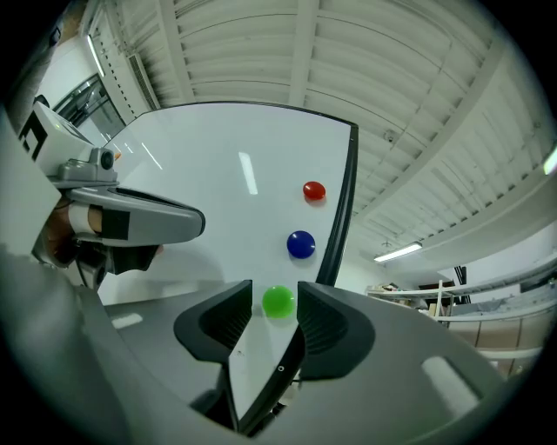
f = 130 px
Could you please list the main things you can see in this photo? I can see a whiteboard with a dark edge, round coloured magnets, dark gripper jaws, another gripper-like device on the left, and a white ceiling with beams and lights.
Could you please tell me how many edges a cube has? A cube has twelve edges.
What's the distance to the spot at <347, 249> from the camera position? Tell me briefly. Approximately 281.2 centimeters.
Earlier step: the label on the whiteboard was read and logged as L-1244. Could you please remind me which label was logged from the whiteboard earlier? L-1244
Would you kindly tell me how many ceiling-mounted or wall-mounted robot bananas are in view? There are none in view.
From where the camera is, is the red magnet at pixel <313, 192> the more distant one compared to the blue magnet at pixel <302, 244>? Yes.
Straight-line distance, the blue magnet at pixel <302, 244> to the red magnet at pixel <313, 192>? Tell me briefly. Straight line: 6.4 centimeters.
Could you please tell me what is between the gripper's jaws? A round green magnet
